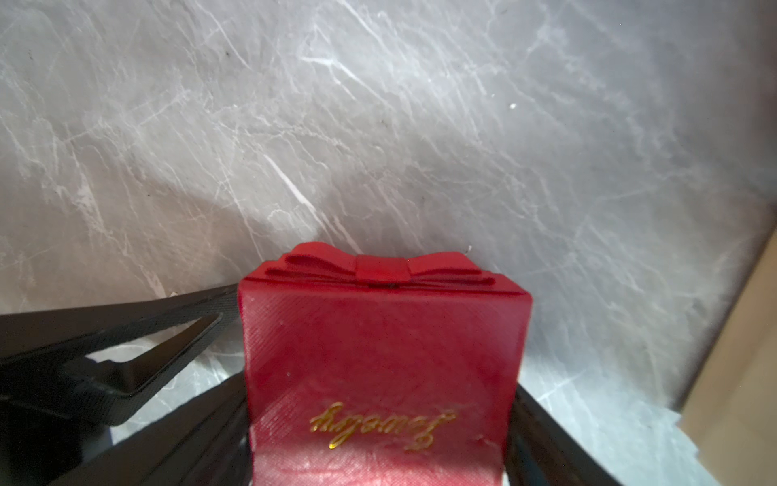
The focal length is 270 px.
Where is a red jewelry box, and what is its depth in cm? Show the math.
Position in the image: (384, 345)
Edges: (246, 364), (519, 364)
Span in the image = 519 - 246 = 273 px
True span ≈ 8.1 cm
Distance = focal length · true span / span in the image = 270 · 8.1 / 273 = 8.0 cm
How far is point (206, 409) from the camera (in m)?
0.07
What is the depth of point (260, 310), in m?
0.08
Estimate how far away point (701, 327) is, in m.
0.10
